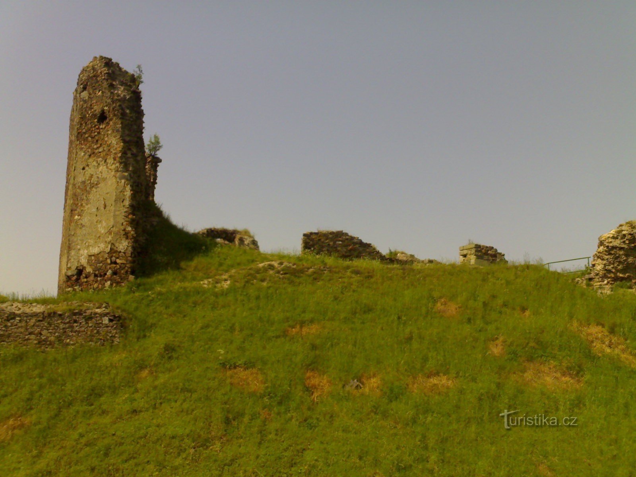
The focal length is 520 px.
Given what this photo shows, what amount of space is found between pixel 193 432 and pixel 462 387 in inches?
236

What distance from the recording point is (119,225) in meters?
16.4

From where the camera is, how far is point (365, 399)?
37.6 feet

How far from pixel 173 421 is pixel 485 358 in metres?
7.47

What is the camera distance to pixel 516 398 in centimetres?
1157

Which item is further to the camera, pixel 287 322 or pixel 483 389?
pixel 287 322

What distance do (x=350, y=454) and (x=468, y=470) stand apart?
86.4 inches

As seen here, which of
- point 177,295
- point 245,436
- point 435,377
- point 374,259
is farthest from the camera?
point 374,259

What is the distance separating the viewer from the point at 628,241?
51.6ft

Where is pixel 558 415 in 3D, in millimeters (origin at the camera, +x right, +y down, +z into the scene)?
(5146, 3784, 11102)

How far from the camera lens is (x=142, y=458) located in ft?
32.0

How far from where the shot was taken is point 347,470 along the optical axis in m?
9.55

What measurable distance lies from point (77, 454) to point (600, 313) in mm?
13496

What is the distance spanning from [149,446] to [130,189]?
9065 millimetres

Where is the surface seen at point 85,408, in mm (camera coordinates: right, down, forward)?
(-4997, 3663, 11148)

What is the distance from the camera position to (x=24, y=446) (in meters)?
10.2

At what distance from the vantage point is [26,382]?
1185 cm

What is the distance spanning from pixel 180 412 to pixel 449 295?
857 centimetres

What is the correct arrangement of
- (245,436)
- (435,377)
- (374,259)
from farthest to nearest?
(374,259) > (435,377) > (245,436)

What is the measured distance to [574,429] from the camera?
10.7m

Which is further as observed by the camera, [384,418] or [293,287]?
[293,287]

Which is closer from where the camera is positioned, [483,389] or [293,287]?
[483,389]

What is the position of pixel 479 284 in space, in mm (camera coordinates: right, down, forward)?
(5033, 1434, 16188)
